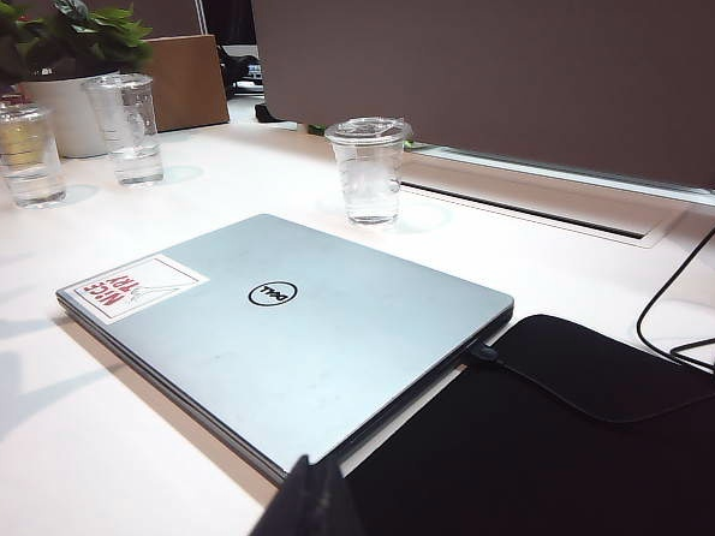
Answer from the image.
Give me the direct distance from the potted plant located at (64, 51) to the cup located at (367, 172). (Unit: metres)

0.660 m.

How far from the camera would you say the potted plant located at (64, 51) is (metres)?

0.926 m.

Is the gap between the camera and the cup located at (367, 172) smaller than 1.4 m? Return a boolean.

True

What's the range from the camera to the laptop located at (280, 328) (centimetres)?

40.8 cm.

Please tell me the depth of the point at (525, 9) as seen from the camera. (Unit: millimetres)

642 mm.

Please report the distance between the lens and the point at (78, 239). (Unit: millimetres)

645 mm.

